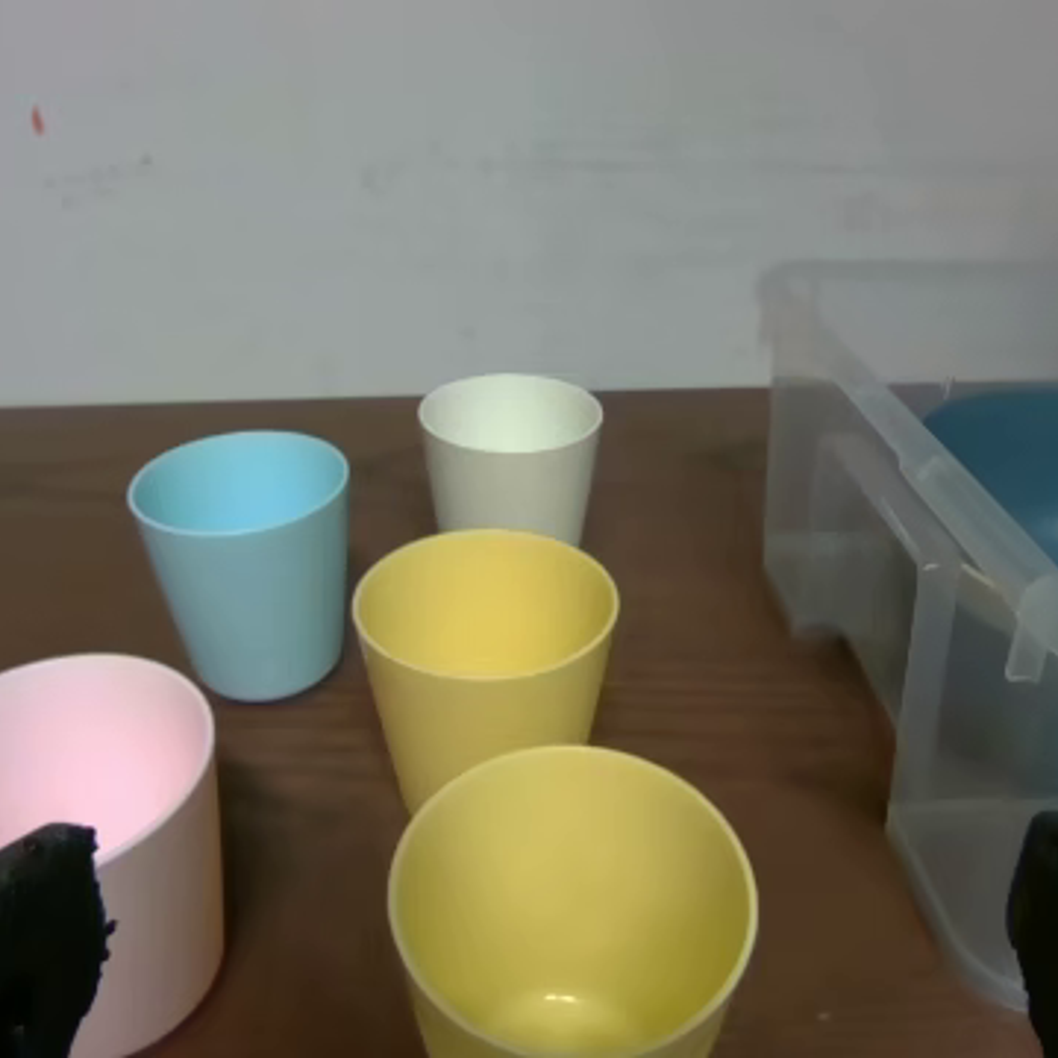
Could you tell me whether the light blue cup at 242,498 would fit into a gap 2.8 centimetres wide? Answer: nope
Range to the yellow cup at 483,606? Give it in cm. Digits only. Answer: 31.8
I'm trying to figure out if the pink cup at 72,739 or the light blue cup at 242,498 is closer to the camera. Which? Answer: pink cup
I'm curious how long the light blue cup at 242,498 is. Give it in cm. Digits only. Answer: 9.9
